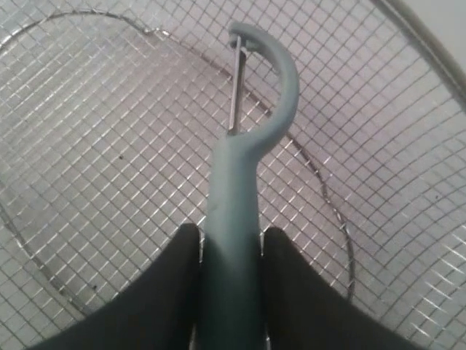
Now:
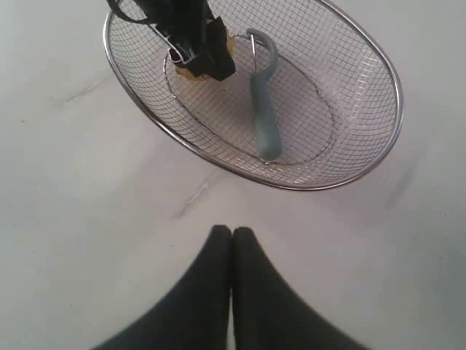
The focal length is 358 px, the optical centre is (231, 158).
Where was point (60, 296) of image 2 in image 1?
out of view
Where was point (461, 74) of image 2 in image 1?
out of view
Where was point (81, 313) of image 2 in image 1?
out of view
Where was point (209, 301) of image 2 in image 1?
on the gripper
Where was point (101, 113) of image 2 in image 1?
out of view
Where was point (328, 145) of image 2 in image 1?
hidden
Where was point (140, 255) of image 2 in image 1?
out of view
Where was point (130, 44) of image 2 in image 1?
out of view
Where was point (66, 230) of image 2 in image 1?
out of view
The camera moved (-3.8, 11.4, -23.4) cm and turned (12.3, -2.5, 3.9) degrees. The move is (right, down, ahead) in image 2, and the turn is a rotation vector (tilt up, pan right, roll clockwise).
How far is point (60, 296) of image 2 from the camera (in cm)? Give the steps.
Match in image 1: out of view, so can't triangulate
Depth ≈ 32.5 cm
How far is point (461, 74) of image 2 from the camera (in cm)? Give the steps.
Match in image 1: out of view, so can't triangulate
Depth ≈ 40.7 cm
